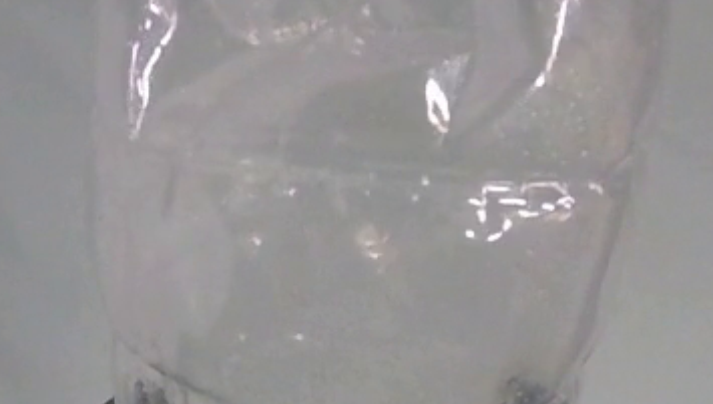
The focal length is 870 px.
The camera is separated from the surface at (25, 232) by 33.2 cm.
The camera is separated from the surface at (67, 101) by 34.6 cm.
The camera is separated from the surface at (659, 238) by 30.1 cm.
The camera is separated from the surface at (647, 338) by 29.1 cm.
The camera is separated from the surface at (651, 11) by 32.5 cm.
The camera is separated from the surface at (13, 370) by 31.6 cm.
